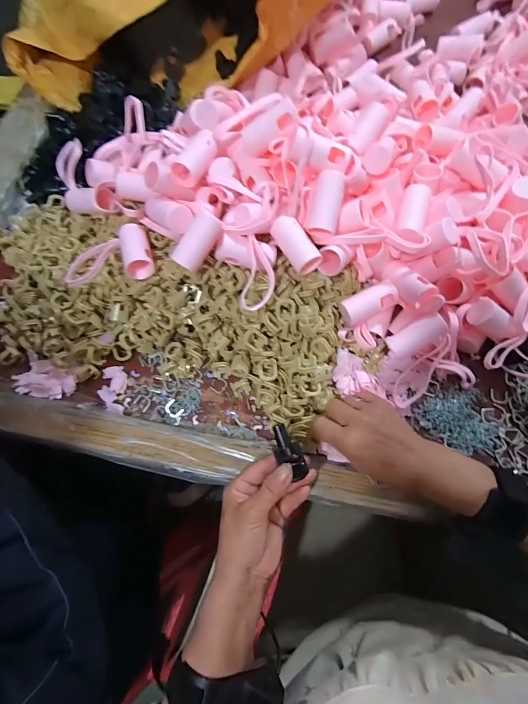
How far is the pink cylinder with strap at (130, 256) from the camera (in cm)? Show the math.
Edge pixels: (65, 277), (155, 268)
Actual size ≈ 10.7 cm
Apparent size = √((155 − 65)² + (277 − 268)²) = 90 px
Focal length ≈ 350 px
Distance from the camera = focal length × actual size ÷ apparent size = 350 × 10.7 ÷ 90 = 41.6 cm
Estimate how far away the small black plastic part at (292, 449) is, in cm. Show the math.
Edge pixels: (276, 424), (299, 481)
Actual size ≈ 5.8 cm
Apparent size = √((299 − 276)² + (481 − 424)²) = 61 px
Distance from the camera = focal length × actual size ÷ apparent size = 350 × 5.8 ÷ 61 = 33.3 cm
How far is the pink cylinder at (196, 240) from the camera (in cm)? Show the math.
Edge pixels: (215, 216), (181, 266)
Actual size ≈ 6.4 cm
Apparent size = √((215 − 181)² + (266 − 216)²) = 60 px
Distance from the camera = focal length × actual size ÷ apparent size = 350 × 6.4 ÷ 60 = 37.3 cm
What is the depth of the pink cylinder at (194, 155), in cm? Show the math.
Edge pixels: (212, 132), (177, 181)
Actual size ≈ 6.7 cm
Apparent size = √((212 − 177)² + (181 − 132)²) = 60 px
Distance from the camera = focal length × actual size ÷ apparent size = 350 × 6.7 ÷ 60 = 39.1 cm
